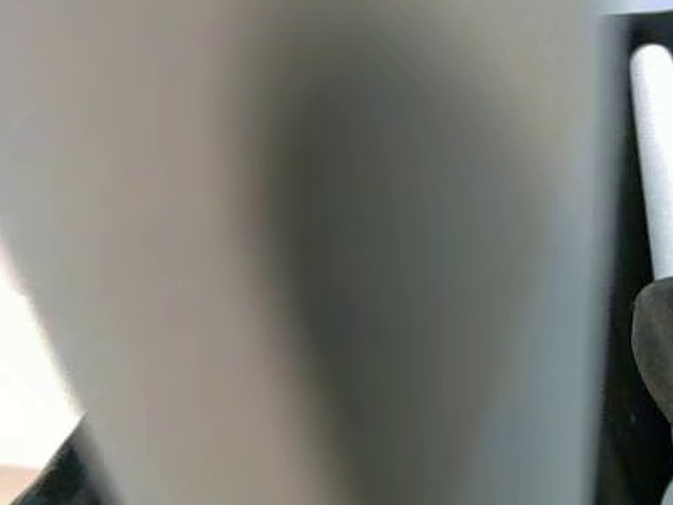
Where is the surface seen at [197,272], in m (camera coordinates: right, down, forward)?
(-0.019, 0.003, 0.093)

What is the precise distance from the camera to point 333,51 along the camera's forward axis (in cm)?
9.4

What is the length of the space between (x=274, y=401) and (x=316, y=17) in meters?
0.05

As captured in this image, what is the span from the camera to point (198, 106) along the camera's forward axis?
0.316ft

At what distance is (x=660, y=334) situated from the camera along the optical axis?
0.248 feet

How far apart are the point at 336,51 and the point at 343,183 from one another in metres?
0.02

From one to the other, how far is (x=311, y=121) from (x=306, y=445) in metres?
0.04

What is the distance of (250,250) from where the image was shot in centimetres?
8.2

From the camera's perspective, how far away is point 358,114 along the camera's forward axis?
0.287 ft

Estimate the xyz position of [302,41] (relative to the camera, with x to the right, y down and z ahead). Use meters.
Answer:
(-0.005, -0.029, 0.094)

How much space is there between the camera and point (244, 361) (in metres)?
0.09

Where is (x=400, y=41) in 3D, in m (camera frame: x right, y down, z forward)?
(0.010, -0.034, 0.110)

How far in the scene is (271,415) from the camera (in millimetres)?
84

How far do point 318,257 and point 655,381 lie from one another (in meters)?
0.04

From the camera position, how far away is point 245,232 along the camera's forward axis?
0.273 ft

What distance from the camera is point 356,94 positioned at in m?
0.09
